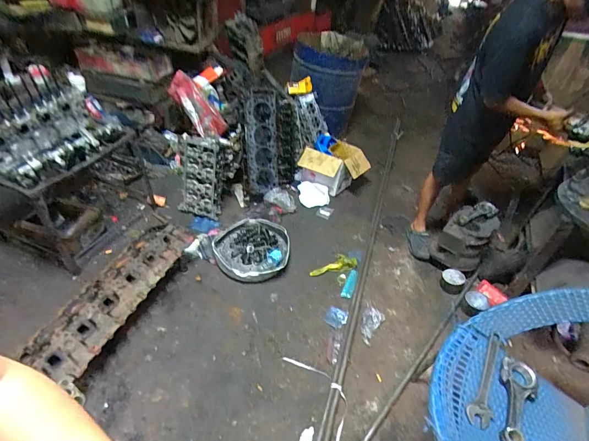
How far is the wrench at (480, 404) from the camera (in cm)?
98.8
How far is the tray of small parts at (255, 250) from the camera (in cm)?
182.7
